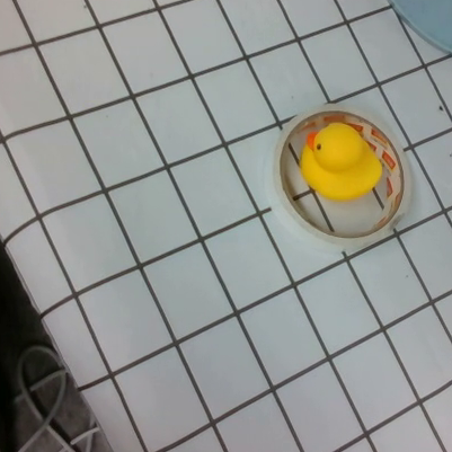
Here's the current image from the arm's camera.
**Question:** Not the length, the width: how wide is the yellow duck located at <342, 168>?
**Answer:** 4.4 cm

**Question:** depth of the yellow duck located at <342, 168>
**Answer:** 40.4 cm

